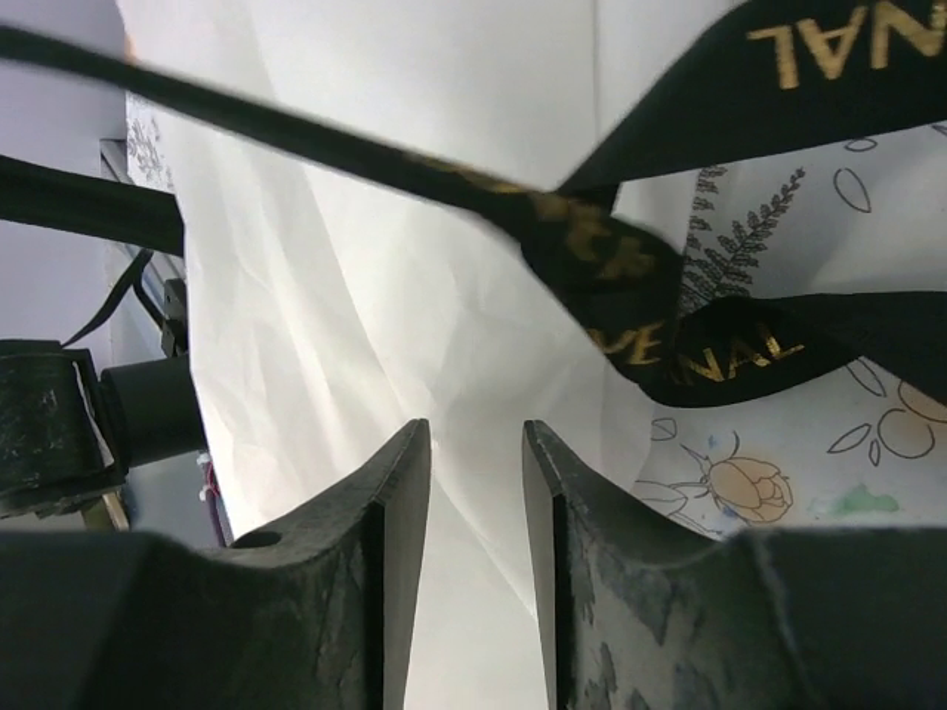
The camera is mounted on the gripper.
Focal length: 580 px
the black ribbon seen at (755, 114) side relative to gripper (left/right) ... right
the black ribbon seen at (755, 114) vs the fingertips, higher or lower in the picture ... higher
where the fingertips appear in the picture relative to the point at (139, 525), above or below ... above
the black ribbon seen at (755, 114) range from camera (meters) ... 0.085
